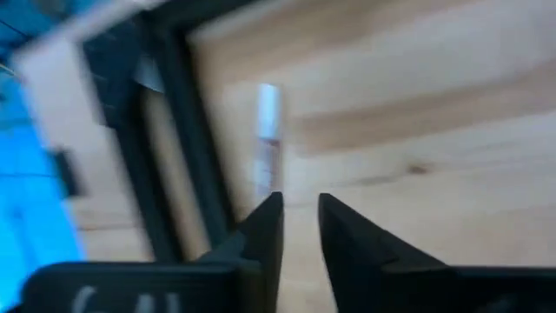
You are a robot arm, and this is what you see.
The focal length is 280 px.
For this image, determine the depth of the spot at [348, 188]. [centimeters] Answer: about 15.9 centimetres
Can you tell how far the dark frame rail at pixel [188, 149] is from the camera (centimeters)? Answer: about 17.5 centimetres
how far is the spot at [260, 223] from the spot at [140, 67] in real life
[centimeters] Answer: about 14.7 centimetres
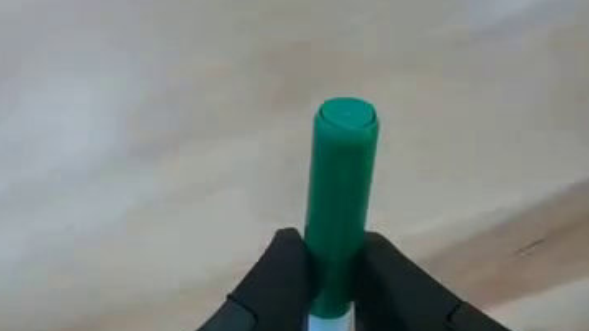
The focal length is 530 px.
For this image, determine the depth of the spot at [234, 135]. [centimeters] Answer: about 19.1 centimetres
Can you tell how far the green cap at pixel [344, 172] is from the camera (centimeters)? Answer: about 8.8 centimetres
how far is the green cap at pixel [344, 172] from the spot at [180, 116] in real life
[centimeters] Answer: about 11.3 centimetres
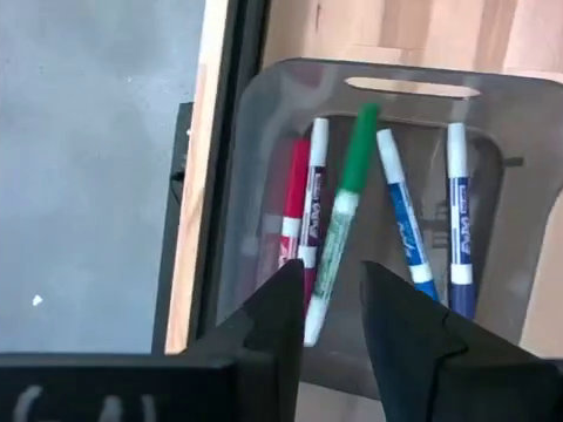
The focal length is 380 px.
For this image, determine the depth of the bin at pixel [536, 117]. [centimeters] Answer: about 19.4 centimetres
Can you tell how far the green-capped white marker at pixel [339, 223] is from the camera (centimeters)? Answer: about 22.0 centimetres
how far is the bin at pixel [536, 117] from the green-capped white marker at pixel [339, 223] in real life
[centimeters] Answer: about 12.0 centimetres
